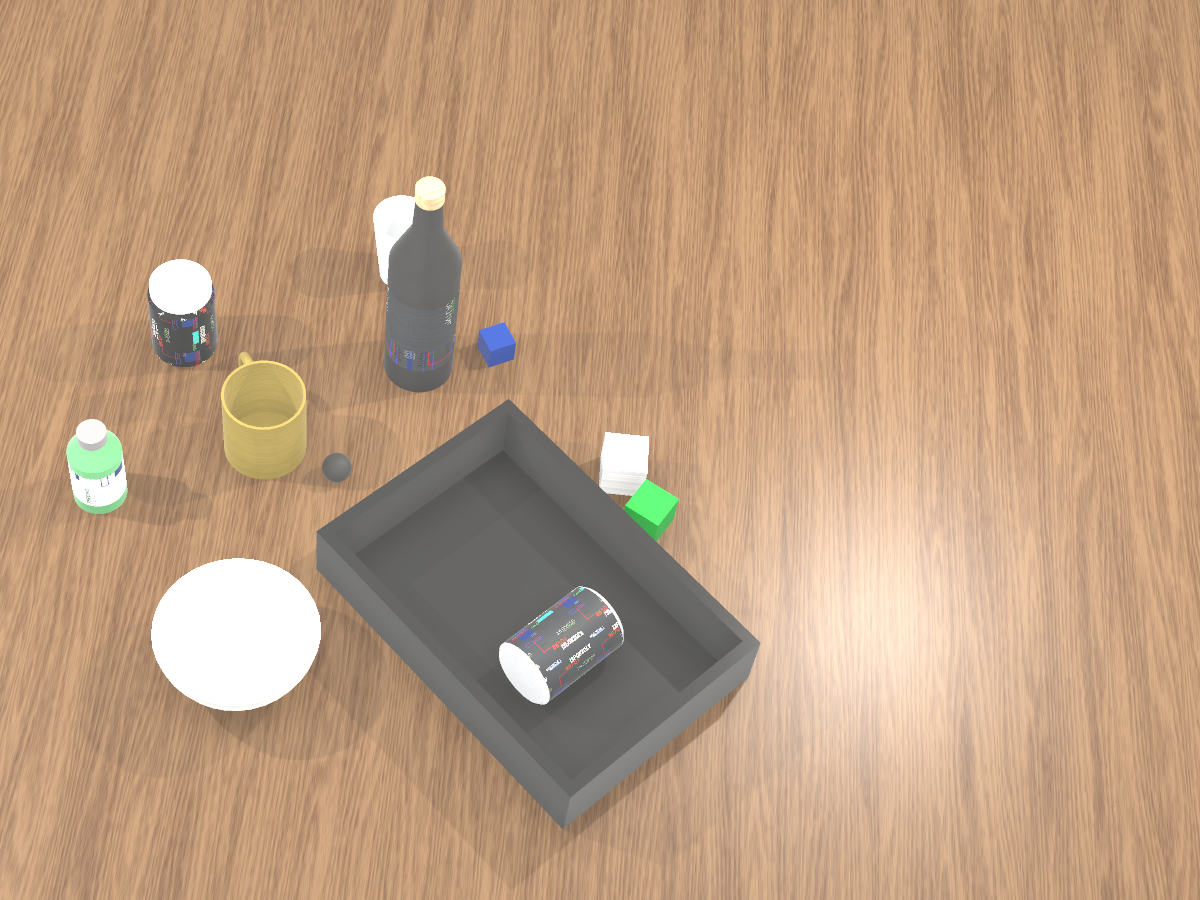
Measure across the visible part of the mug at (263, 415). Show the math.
Actual size: about 12.5 cm
Opposite edges: (263, 361), (263, 479)
Size in the image = 479 - 361 = 118 px
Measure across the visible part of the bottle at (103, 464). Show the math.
Actual size: about 5.5 cm
Opposite edges: (69, 471), (123, 461)
Size in the image = sqrt((123 - 69)^2 + (471 - 461)^2) = 55 px
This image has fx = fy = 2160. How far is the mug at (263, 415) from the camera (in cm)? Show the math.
Distance = focal length * actual size / size in the image = 2160 * 12.5 / 118 = 228.8 cm
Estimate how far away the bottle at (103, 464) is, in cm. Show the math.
Distance = focal length * actual size / size in the image = 2160 * 5.5 / 55 = 216.0 cm
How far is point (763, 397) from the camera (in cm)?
242.4
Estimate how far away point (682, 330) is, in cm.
246.3
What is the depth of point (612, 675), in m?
2.21
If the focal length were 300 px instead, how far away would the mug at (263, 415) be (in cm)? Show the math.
Distance = focal length * actual size / size in the image = 300 * 12.5 / 118 = 31.8 cm
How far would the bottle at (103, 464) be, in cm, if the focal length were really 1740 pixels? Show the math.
Distance = focal length * actual size / size in the image = 1740 * 5.5 / 55 = 174.0 cm
